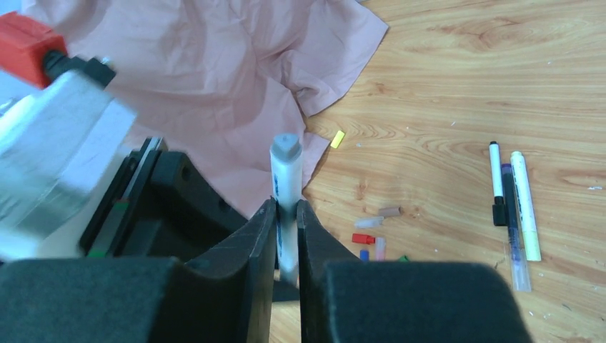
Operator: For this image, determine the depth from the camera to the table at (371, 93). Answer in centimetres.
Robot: The table at (371, 93) sits about 52.9 cm away.
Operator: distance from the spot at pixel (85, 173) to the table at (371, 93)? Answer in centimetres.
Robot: Roughly 49.8 cm in a straight line.
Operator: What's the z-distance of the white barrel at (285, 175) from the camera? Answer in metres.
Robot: Somewhere near 0.127 m.
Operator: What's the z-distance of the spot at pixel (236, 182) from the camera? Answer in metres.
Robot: Estimated at 0.483 m.
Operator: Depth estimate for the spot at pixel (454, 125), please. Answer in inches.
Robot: Maybe 16.5 in.
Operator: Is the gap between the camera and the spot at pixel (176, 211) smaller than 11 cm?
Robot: No
